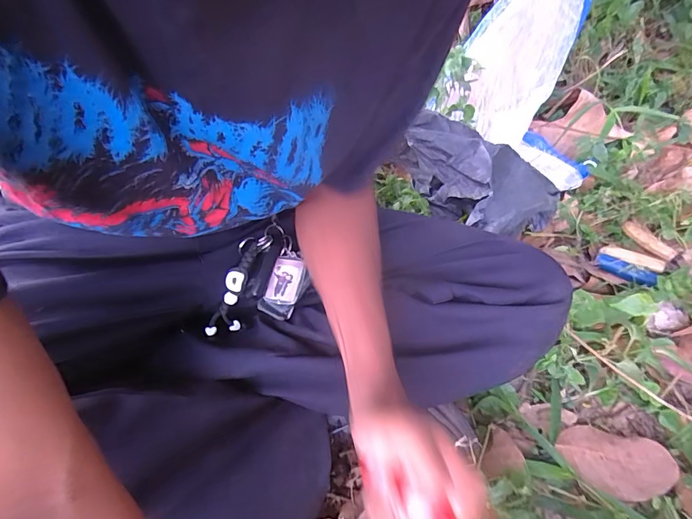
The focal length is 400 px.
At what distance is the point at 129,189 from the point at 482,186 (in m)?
0.449

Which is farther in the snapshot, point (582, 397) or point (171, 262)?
point (582, 397)

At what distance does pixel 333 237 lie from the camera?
0.371 meters

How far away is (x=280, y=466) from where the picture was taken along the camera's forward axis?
0.377m

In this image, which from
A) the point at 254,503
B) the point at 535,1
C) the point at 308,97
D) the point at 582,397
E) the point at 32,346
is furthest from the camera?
the point at 535,1

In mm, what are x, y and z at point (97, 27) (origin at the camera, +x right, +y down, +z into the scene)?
(-113, -106, 184)

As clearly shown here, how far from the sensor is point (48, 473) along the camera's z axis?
5.65 inches

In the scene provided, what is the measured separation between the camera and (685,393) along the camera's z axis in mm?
512

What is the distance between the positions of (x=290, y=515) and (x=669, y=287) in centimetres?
56.3

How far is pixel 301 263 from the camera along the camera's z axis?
435 millimetres

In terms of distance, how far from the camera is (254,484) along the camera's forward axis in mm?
351

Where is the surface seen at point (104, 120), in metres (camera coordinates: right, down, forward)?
(-0.129, -0.074, 0.216)

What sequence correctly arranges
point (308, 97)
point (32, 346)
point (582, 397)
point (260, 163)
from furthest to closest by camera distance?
1. point (582, 397)
2. point (260, 163)
3. point (308, 97)
4. point (32, 346)

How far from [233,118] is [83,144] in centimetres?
8.6

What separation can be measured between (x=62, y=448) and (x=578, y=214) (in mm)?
763

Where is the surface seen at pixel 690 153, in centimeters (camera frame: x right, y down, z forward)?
(65.1, -20.0, 76.3)

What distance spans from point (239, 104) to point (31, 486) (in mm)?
197

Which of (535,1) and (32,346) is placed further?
(535,1)

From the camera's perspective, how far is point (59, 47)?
18.4 cm

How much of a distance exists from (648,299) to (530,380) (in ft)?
0.579

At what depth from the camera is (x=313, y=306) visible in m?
0.435

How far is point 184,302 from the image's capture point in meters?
0.424

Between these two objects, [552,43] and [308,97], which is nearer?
[308,97]
